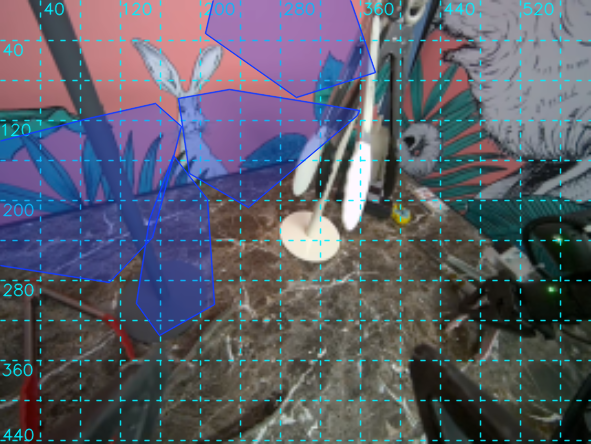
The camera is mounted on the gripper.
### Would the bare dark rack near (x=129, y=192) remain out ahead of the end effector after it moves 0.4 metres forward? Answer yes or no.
no

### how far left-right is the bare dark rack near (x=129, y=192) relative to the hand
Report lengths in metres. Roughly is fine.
About 0.17 metres to the left, I think.

